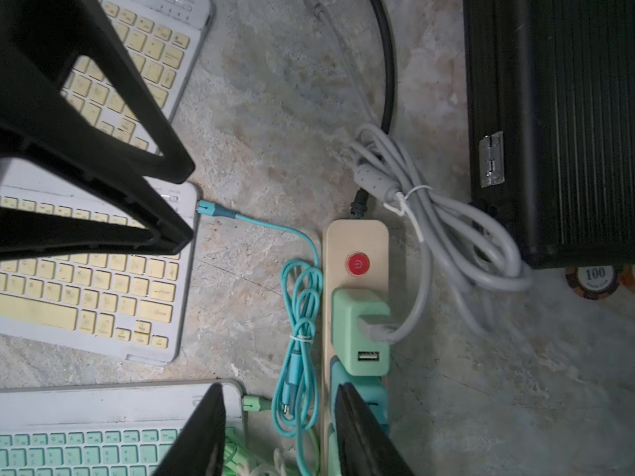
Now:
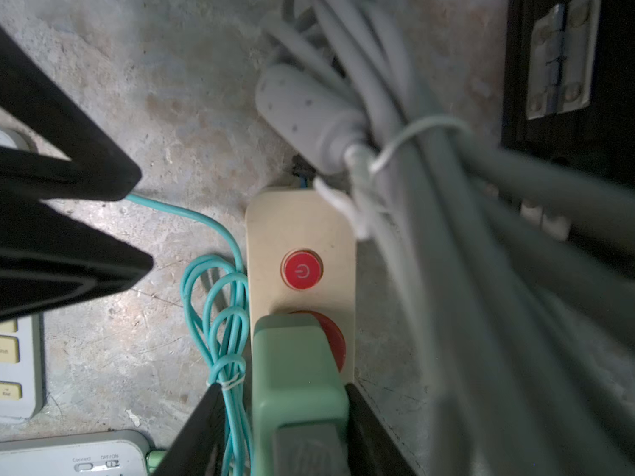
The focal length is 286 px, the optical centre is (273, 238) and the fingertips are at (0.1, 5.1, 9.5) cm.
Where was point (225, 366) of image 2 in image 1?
[303, 324]
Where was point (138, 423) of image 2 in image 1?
[237, 374]
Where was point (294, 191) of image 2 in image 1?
[353, 220]
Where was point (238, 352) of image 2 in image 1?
[312, 317]
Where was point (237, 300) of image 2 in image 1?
[313, 284]
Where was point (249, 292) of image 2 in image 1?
[323, 277]
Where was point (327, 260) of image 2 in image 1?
[372, 259]
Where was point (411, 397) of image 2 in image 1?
[425, 367]
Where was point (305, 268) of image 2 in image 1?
[359, 262]
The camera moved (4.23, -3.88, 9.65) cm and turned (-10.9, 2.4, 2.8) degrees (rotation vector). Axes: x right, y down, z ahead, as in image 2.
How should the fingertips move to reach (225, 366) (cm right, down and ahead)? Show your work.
Match in image 1: (303, 324)
Lens distortion: small
Without the rotation = (303, 324) rotated by (10.9, -2.4, -2.8) degrees = (293, 266)
Disparity in y = 266 − 366 = -100 px
Pixels from centre = 266 − 238 = 28 px
Depth = (focal length × move down − pixels from centre × move ahead) / disparity = (286 × (-3.88) − 28 × 9.65) / (-100) = (-1109.68 − 270.2) / (-100) = -1379.88 / (-100) = 13.8 cm
Right of the camera ≈ -2.3 cm
Down from the camera ≈ 5.8 cm
From the fingertips = (right, down, depth) − fingertips = (-2.3, 5.8, 13.8) − (0.1, 5.1, 9.5) = (-2.4, 0.7, 4.3) cm
Between the fingers? no
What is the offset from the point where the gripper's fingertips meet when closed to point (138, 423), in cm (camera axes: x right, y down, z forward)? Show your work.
Match in image 1: (237, 374)
Lens distortion: small
Without the rotation = (237, 374) rotated by (10.9, -2.4, -2.8) degrees = (233, 314)
Disparity in y = 314 − 423 = -109 px
Pixels from centre = 314 − 238 = 76 px
Depth = (focal length × move down − pixels from centre × move ahead) / disparity = (286 × (-3.88) − 76 × 9.65) / (-109) = (-1109.68 − 733.4) / (-109) = -1843.08 / (-109) = 16.9 cm
Right of the camera ≈ -8.0 cm
Down from the camera ≈ 10.2 cm
From the fingertips = (right, down, depth) − fingertips = (-8.0, 10.2, 16.9) − (0.1, 5.1, 9.5) = (-8.1, 5.1, 7.4) cm
Between the fingers? no
